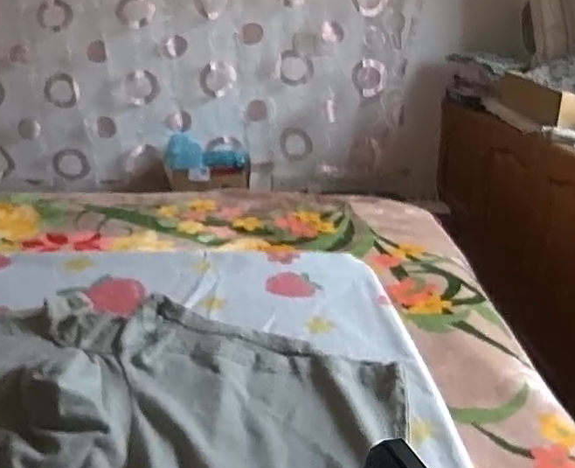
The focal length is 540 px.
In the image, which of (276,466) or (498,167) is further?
(498,167)

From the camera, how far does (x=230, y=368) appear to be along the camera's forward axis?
36.0 cm

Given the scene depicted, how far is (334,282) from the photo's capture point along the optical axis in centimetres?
50.6

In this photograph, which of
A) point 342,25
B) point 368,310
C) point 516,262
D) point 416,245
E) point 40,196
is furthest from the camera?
point 342,25

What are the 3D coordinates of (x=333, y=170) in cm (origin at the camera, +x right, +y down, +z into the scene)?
(19.9, -26.7, 226.4)

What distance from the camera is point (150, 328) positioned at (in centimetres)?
40.1

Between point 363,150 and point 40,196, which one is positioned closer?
point 40,196

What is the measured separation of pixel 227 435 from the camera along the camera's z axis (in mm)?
297

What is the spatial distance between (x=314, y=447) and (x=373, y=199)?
1368 millimetres

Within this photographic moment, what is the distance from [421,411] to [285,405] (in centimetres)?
9.2

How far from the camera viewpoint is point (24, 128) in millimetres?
2031

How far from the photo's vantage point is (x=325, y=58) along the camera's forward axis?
210.1 cm

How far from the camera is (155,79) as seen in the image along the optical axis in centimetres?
206.6

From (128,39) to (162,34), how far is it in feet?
0.46

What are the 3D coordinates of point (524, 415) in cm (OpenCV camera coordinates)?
(37.4, 25.5, 72.8)

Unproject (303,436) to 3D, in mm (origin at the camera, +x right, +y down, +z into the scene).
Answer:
(13, 119, 305)

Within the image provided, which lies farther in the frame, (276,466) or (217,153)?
(217,153)

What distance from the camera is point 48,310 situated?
1.284ft

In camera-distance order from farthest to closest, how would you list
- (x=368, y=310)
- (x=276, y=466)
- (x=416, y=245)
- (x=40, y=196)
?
(x=40, y=196) > (x=416, y=245) > (x=368, y=310) > (x=276, y=466)

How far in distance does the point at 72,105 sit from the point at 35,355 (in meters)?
1.92

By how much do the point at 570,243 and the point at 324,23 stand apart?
1235mm

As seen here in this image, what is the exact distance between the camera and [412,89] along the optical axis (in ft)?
7.22

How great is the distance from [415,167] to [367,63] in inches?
19.37
